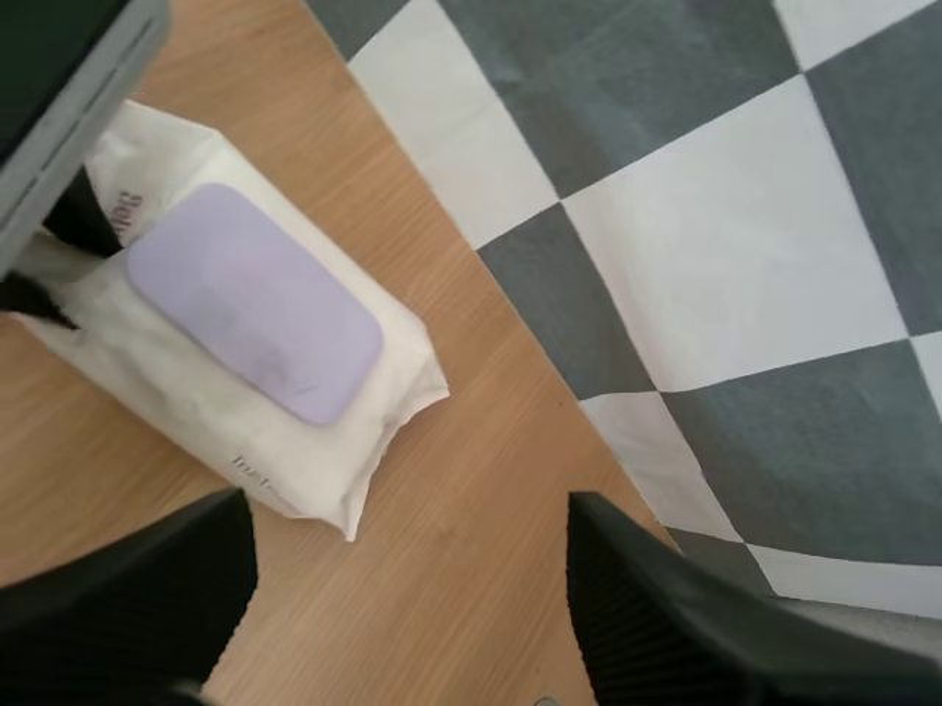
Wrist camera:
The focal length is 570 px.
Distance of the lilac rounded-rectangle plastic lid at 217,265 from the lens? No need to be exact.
24 cm

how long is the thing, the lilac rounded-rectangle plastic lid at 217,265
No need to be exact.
11 cm

